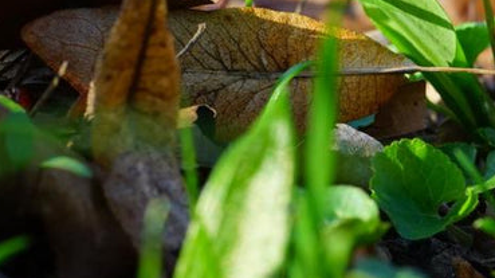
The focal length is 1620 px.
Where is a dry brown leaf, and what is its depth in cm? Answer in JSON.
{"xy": [230, 59], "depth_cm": 22.5}
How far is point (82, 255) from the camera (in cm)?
18.7
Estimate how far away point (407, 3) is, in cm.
22.1
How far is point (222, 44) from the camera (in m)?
0.225
